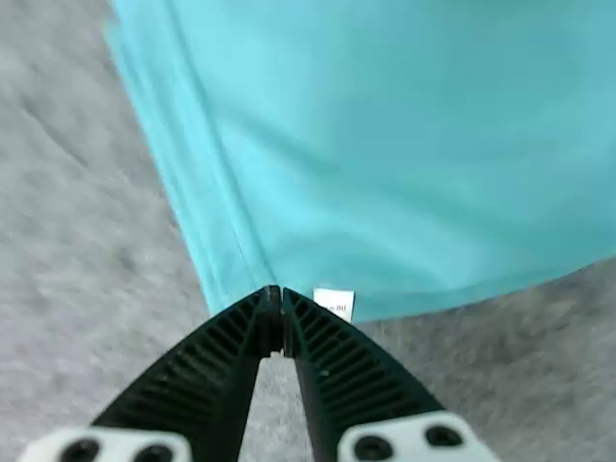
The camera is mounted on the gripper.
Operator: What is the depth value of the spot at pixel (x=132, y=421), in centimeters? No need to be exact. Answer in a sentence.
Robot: From the lens, the spot at pixel (x=132, y=421) is about 8 centimeters away.
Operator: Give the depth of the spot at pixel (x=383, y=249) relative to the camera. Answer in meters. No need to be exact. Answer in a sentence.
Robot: Seen from the camera, the spot at pixel (x=383, y=249) lies at a depth of 0.18 meters.
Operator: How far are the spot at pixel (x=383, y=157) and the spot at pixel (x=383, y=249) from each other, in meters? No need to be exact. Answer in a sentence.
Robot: The actual distance between the spot at pixel (x=383, y=157) and the spot at pixel (x=383, y=249) is close to 0.04 meters.
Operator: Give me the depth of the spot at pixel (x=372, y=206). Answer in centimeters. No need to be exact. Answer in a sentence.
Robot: The distance from the camera to the spot at pixel (x=372, y=206) is 17 centimeters.
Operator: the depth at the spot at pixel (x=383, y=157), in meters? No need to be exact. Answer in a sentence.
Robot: Seen from the camera, the spot at pixel (x=383, y=157) lies at a depth of 0.17 meters.
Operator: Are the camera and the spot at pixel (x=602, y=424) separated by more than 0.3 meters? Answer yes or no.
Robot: no
